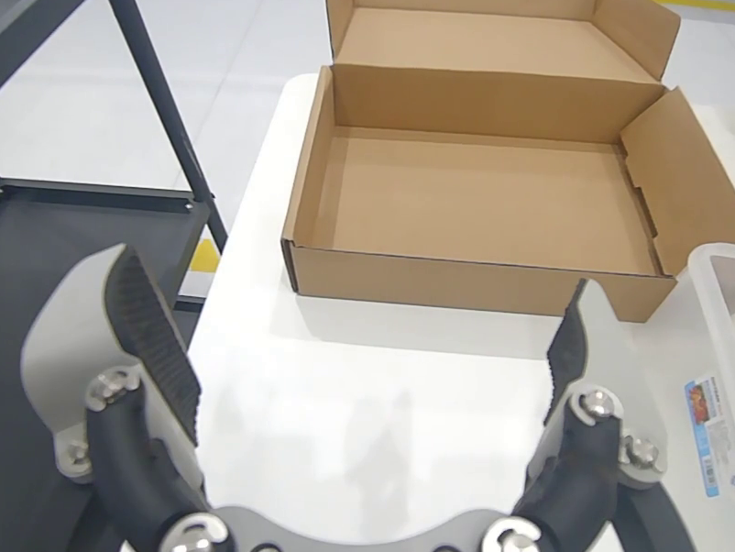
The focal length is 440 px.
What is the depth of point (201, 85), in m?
1.456
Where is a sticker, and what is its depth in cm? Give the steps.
Location: (715, 436)
Endpoints: (703, 378), (726, 487)
Size in pixels = √((726 − 703)² + (487 − 378)²) = 111 px
Actual size ≈ 5.6 cm
Distance from the camera = focal length × actual size / size in pixels = 440 × 5.6 / 111 = 22.2 cm
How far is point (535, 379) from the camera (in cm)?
30.3
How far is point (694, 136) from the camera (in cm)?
34.3
